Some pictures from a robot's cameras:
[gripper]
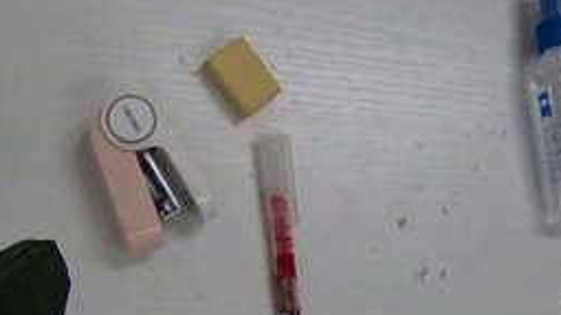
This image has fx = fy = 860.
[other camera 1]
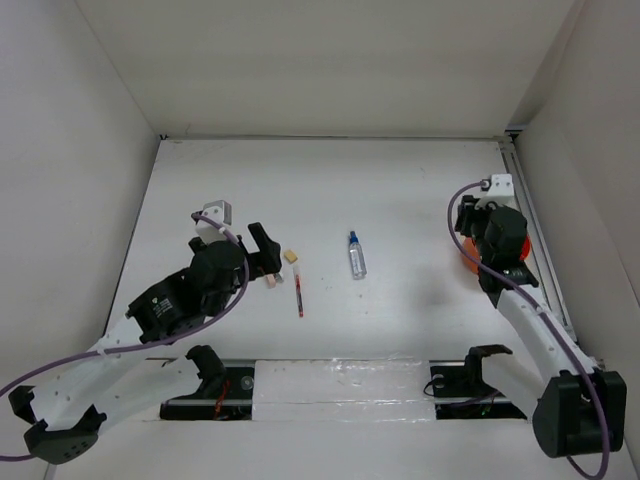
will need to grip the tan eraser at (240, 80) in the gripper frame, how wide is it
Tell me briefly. Close to 3.3 centimetres.
